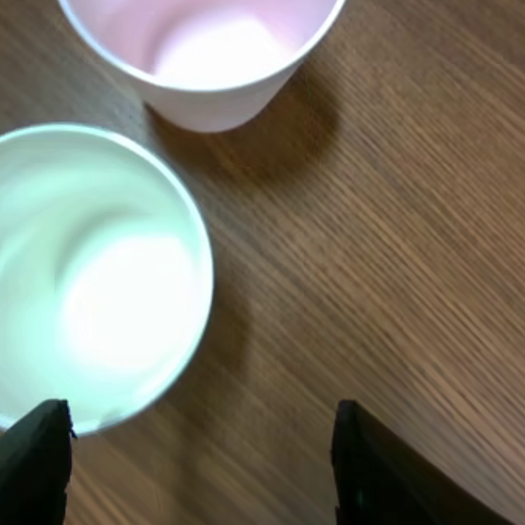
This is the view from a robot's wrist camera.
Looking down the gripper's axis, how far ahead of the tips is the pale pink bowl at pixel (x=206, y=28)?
approx. 15.4 centimeters
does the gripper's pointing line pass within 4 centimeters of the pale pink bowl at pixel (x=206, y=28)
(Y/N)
N
